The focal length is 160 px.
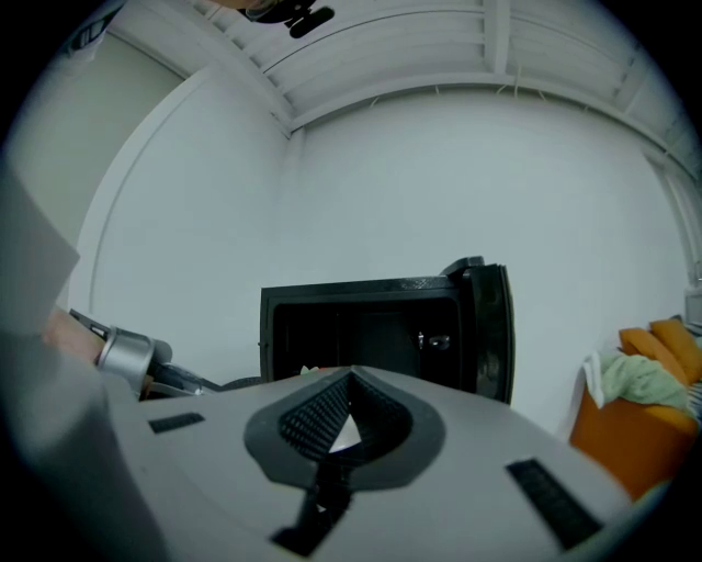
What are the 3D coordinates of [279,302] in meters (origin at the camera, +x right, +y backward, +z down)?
(-0.137, -0.292, 0.038)

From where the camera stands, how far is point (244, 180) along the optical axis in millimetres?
879

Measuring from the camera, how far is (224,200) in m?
0.76

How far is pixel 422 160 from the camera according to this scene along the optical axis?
863 millimetres

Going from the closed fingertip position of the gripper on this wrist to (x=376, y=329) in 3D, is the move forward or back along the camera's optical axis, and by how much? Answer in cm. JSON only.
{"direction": "forward", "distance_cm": 41.9}

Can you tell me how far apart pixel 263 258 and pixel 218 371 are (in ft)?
2.36

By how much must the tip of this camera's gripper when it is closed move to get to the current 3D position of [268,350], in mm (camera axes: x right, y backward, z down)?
(-152, -173, 77)

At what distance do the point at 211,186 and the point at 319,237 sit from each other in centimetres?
71.2

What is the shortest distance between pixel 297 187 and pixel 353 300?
4.112 ft

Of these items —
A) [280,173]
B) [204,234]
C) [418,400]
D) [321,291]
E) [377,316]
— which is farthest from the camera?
[280,173]

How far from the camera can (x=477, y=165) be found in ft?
2.42

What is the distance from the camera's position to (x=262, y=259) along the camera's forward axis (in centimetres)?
101.0

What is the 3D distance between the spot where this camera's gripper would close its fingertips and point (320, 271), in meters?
0.88

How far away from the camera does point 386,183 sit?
918 millimetres

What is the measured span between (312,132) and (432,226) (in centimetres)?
152.4

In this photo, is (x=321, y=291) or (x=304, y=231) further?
(x=304, y=231)

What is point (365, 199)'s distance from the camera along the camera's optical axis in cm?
94.7

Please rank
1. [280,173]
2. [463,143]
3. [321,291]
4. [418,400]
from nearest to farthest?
[418,400]
[321,291]
[463,143]
[280,173]

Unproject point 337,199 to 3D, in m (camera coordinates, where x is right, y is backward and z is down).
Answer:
(-0.101, -1.013, -0.538)

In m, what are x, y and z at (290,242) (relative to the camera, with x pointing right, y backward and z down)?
(-0.424, -1.069, -0.269)

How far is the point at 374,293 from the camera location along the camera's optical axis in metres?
0.25

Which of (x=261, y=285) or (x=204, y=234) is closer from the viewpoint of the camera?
(x=204, y=234)

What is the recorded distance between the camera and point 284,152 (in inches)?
48.77

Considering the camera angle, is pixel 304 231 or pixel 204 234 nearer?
pixel 204 234

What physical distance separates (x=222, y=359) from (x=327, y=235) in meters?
0.91

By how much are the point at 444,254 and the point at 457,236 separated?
4.68 inches

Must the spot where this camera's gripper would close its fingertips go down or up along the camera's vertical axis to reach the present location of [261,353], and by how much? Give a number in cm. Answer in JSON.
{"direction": "down", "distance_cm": 8.6}
